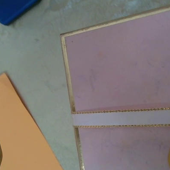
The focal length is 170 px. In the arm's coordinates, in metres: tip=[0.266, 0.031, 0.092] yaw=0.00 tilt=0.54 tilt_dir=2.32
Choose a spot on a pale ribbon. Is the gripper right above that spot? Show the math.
Pale ribbon: at (149, 116)
Where the gripper would land: (97, 135)
Error right in the image ≈ 0.032 m
Error up in the image ≈ 0.016 m
Image right, in the arm's axes = (cos(yaw), sin(yaw)) = (cos(0.00), sin(0.00)) = (1.000, 0.000)
Image up, in the arm's axes = (-sin(yaw), cos(yaw)) = (0.000, 1.000)
Move = error right × image right + error up × image up = 0.032 × (1.000, 0.000) + 0.016 × (0.000, 1.000) = (0.032, 0.016) m
Goal = tip + move = (0.266, 0.031) + (0.032, 0.016) = (0.298, 0.047) m
Distance to move = √(0.032² + 0.016²) = 0.036 m
Lined up (within 0.02 m)? 0.036 ≥ 0.02, so no
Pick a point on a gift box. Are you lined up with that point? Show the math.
Gift box: at (149, 71)
Where the gripper would land: (97, 135)
Error right in the image ≈ 0.032 m
Error up in the image ≈ 0.042 m
Image right, in the arm's axes = (cos(yaw), sin(yaw)) = (cos(0.00), sin(0.00)) = (1.000, 0.000)
Image up, in the arm's axes = (-sin(yaw), cos(yaw)) = (0.000, 1.000)
Move = error right × image right + error up × image up = 0.032 × (1.000, 0.000) + 0.042 × (0.000, 1.000) = (0.032, 0.042) m
Goal = tip + move = (0.266, 0.031) + (0.032, 0.042) = (0.298, 0.073) m
Distance to move = √(0.032² + 0.042²) = 0.053 m
Lined up (within 0.02 m)? 0.053 ≥ 0.02, so no
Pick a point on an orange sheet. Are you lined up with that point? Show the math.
Orange sheet: at (0, 135)
Where the gripper would land: (97, 135)
Error right in the image ≈ -0.164 m
Error up in the image ≈ -0.046 m
Image right, in the arm's axes = (cos(yaw), sin(yaw)) = (cos(0.00), sin(0.00)) = (1.000, 0.000)
Image up, in the arm's axes = (-sin(yaw), cos(yaw)) = (0.000, 1.000)
Move = error right × image right + error up × image up = -0.164 × (1.000, 0.000) + (-0.046) × (0.000, 1.000) = (-0.164, -0.046) m
Goal = tip + move = (0.266, 0.031) + (-0.164, -0.046) = (0.102, -0.015) m
Distance to move = √((-0.164)² + (-0.046)²) = 0.170 m
Lined up (within 0.02 m)? 0.170 ≥ 0.02, so no
